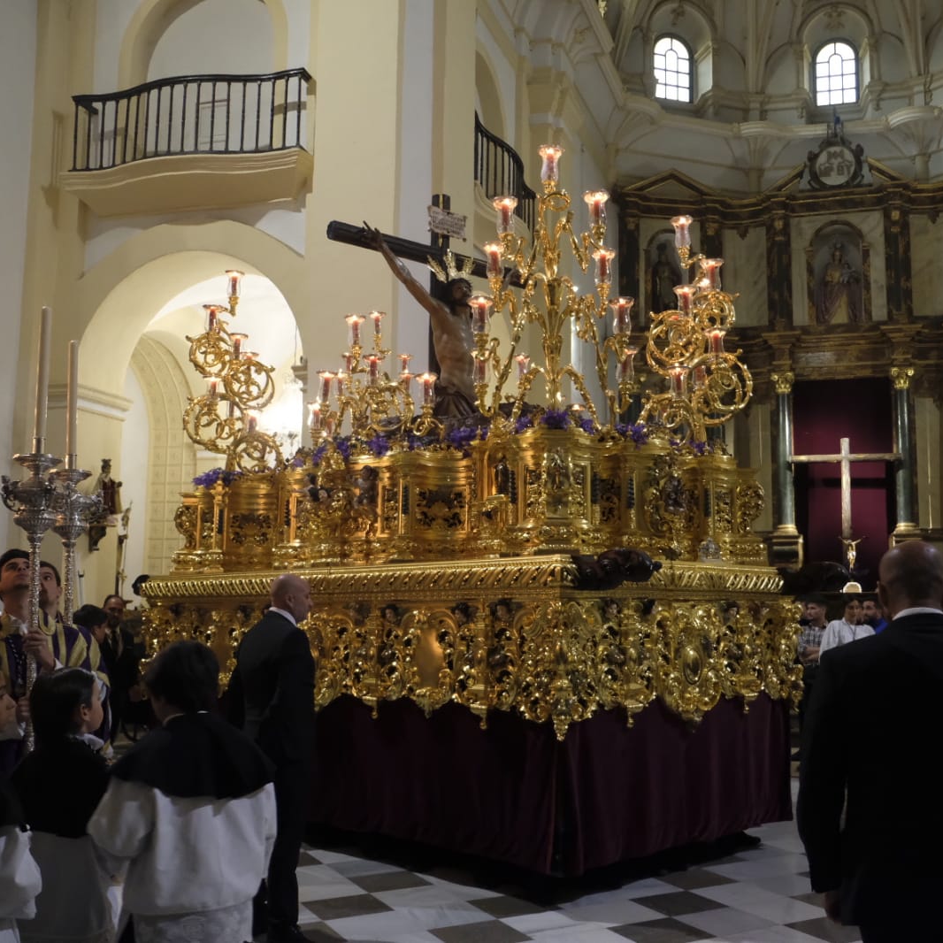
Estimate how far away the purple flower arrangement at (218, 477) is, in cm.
748.4
